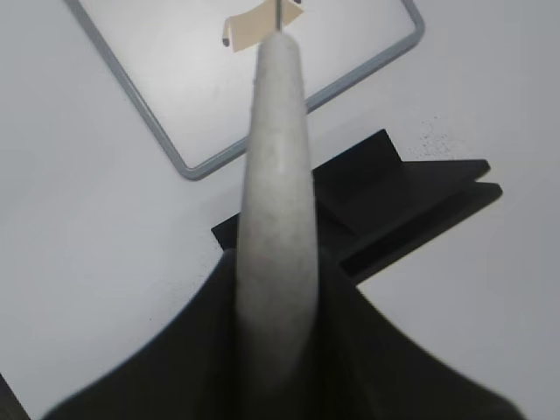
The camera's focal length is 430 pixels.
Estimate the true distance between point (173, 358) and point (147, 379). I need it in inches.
0.3 in.
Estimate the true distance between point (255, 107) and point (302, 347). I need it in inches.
2.4 in.
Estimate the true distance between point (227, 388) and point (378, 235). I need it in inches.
5.9 in.
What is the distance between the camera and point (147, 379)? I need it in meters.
0.064 m.
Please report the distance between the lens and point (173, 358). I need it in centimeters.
7.0 cm.
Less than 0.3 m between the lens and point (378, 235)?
Yep.
